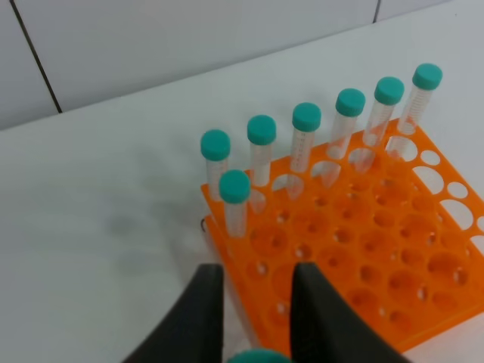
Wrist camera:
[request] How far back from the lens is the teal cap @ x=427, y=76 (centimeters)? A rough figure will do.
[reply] 36 cm
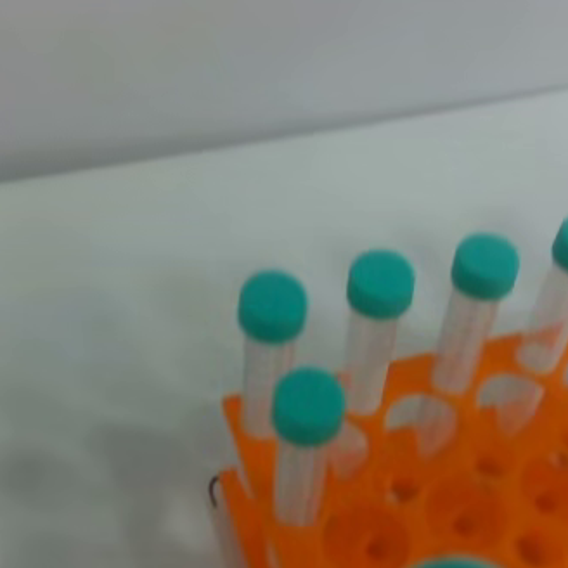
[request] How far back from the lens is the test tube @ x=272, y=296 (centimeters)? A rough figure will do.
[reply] 31 cm
